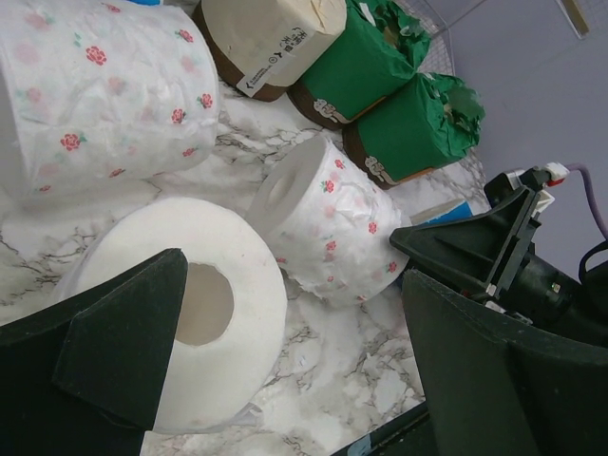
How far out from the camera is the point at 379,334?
0.43 m

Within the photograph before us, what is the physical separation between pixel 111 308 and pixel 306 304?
0.934ft

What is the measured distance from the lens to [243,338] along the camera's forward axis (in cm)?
18.9

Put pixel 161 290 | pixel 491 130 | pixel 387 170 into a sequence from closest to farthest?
pixel 161 290 → pixel 387 170 → pixel 491 130

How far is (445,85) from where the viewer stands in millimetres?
433

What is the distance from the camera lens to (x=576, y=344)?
0.245 feet

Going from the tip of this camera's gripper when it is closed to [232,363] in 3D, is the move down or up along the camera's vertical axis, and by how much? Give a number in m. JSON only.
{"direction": "down", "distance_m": 0.045}

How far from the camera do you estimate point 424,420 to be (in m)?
0.44

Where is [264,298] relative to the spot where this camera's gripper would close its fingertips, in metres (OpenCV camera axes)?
(-0.017, 0.018, 0.056)

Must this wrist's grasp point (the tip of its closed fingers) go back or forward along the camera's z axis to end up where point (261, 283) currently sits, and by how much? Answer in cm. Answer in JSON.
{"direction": "forward", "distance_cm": 5.7}

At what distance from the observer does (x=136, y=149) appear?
0.22 m

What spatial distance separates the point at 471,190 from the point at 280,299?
0.63m

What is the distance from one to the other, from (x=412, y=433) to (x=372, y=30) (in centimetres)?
43.9

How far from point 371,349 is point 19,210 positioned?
346mm

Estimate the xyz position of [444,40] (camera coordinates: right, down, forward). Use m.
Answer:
(0.322, -0.449, 0.861)

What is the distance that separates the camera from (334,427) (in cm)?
35.3

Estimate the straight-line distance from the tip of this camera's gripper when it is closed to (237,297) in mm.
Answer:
56

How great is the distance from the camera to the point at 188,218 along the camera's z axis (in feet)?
0.61

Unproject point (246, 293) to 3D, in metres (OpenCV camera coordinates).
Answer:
(-0.032, 0.032, 0.198)

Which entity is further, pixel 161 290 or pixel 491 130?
pixel 491 130

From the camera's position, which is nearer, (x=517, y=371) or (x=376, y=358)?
(x=517, y=371)

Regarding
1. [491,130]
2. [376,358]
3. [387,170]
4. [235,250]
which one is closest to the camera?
[235,250]

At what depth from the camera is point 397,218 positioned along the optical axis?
321 mm

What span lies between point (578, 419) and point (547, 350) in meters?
0.01

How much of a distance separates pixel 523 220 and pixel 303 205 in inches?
6.94

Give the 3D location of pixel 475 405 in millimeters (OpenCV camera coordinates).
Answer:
(39, 40, 85)

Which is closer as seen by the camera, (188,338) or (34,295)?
(188,338)
